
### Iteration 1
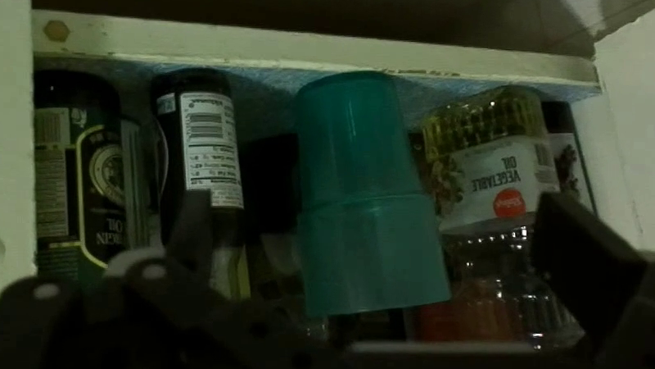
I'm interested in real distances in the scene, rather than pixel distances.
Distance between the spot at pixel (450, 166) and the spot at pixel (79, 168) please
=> Around 11.4 inches.
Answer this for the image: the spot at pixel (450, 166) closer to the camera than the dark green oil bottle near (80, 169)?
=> No.

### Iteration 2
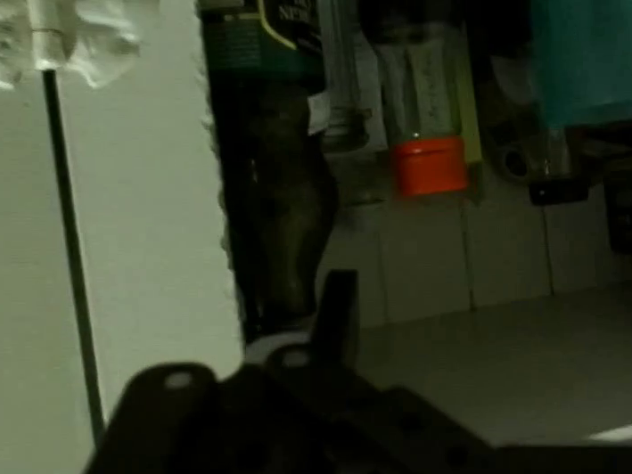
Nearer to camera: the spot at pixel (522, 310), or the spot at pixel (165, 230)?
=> The spot at pixel (165, 230).
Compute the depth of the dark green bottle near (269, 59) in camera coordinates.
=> Around 10.8 inches.
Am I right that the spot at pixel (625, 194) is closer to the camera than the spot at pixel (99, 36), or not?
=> No.

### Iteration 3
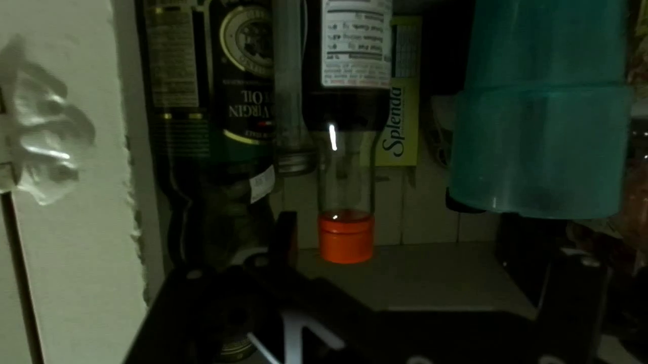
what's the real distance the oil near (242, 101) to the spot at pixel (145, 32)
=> Around 2.2 inches.
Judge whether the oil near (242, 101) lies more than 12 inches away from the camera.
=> No.

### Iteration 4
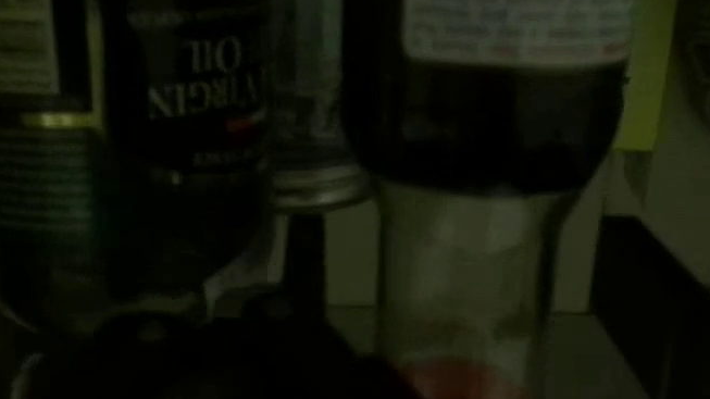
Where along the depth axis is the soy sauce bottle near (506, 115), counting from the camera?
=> Around 4.7 inches.
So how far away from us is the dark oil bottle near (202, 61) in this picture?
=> Around 5.4 inches.

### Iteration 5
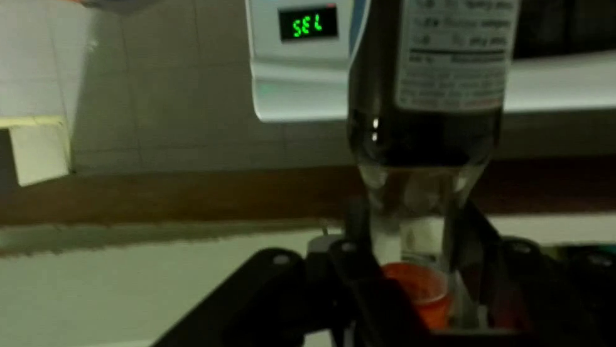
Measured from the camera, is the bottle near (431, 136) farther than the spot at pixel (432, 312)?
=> No.
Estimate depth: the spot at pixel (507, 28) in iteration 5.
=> Around 4.8 inches.
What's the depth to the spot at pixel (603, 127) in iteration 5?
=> Around 23.2 inches.
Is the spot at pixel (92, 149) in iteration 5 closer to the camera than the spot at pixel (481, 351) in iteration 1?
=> No.
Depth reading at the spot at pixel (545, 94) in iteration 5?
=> Around 10.2 inches.
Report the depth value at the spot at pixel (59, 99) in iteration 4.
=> Around 5.2 inches.
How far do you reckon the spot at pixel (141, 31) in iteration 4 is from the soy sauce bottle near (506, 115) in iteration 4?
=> Around 2.4 inches.
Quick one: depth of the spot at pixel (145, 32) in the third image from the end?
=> Around 7.1 inches.
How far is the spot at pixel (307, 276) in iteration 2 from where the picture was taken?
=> Around 11.7 inches.
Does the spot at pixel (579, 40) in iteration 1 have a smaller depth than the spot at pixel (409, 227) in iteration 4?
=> No.
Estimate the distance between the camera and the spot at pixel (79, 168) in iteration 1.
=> Around 11.7 inches.
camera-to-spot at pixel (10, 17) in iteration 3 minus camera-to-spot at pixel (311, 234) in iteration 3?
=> Around -15.8 inches.
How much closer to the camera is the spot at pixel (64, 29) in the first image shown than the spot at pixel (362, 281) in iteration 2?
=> 11.8 inches.
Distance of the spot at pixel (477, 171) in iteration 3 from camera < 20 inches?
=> Yes.
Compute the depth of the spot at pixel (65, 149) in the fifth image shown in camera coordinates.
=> Around 27.9 inches.
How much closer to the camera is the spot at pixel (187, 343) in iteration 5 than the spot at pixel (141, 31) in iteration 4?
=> 1.6 inches.
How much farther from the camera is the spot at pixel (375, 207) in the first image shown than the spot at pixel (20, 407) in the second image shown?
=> 6.1 inches.
